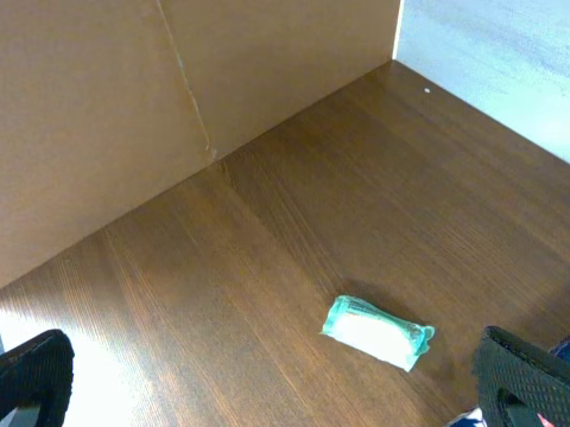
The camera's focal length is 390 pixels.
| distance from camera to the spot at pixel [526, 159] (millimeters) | 593 |
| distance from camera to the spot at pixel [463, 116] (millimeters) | 659 |
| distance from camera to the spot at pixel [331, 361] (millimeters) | 458 |
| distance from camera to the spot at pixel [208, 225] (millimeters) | 590 |
